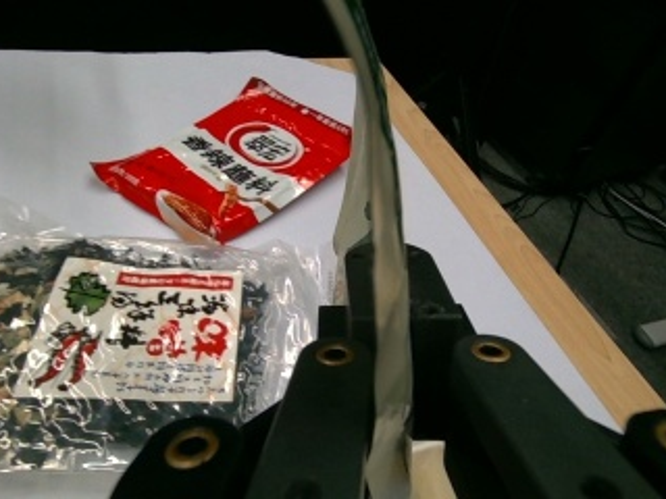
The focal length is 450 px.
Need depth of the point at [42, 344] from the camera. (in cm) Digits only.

27

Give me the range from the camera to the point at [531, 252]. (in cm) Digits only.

46

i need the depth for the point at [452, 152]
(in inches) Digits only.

22

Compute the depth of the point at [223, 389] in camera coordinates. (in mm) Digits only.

280

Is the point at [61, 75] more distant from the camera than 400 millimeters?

yes

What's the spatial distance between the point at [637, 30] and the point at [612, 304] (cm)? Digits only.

78

